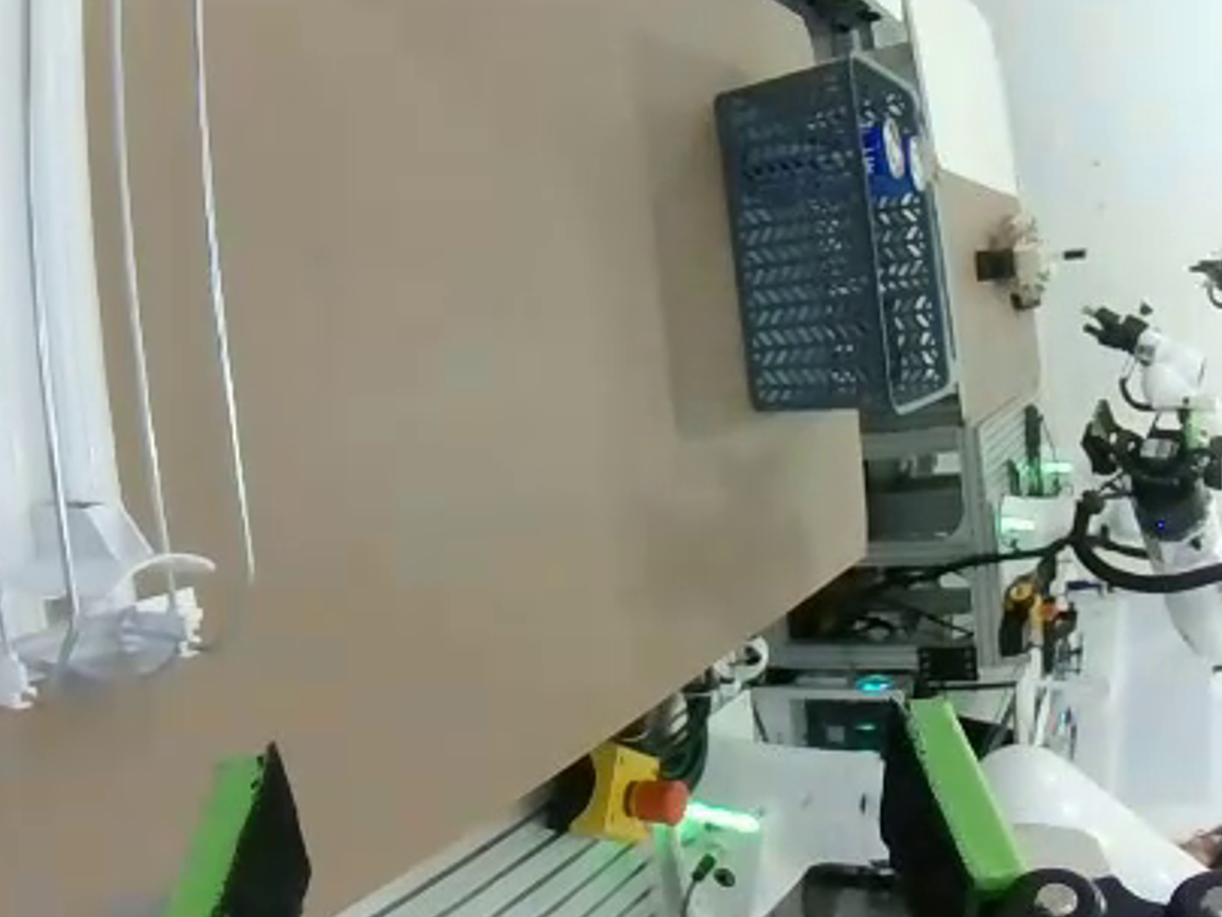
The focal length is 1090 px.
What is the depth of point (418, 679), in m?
0.55
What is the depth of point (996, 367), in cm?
269.1
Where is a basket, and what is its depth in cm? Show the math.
Pixel: (833, 219)
Edges: (814, 69), (856, 408)
Size in the image = sqrt((856 - 814)**2 + (408 - 69)**2) = 342 px
Physical size ~ 28.3 cm
Depth = focal length * physical size / size in the image = 1090 * 28.3 / 342 = 90.2 cm
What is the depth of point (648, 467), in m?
0.76
